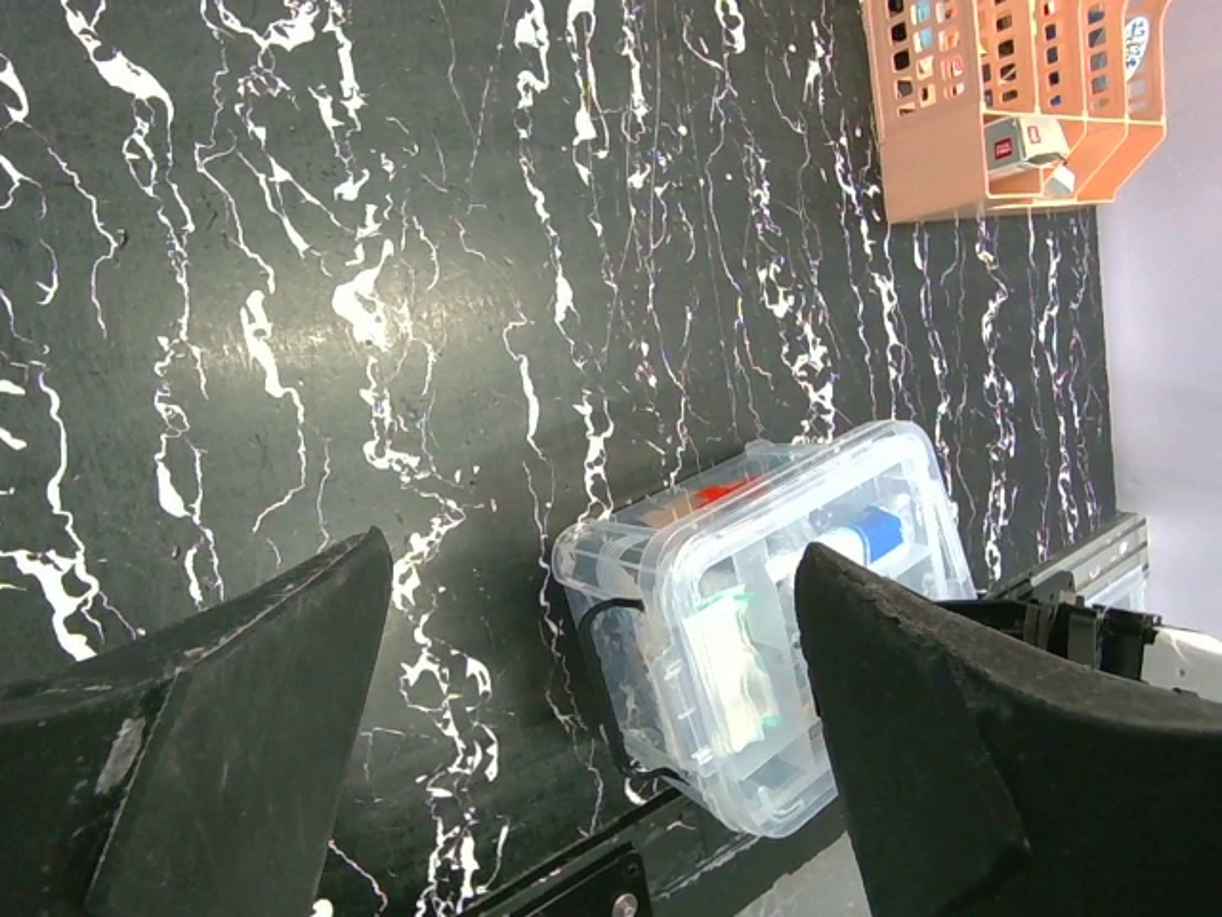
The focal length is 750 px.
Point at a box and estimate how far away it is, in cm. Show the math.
Location: (1020, 144)
Edge pixels: (986, 152), (1062, 134)
Apparent span = sqrt((1062 - 986)^2 + (152 - 134)^2) = 78 px
True span ≈ 5.8 cm
Depth = focal length * true span / apparent span = 750 * 5.8 / 78 = 55.8 cm
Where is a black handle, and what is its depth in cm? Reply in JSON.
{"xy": [625, 765], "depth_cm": 43.3}
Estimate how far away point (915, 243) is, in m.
0.656
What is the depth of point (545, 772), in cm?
47.0
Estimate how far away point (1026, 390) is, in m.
0.769
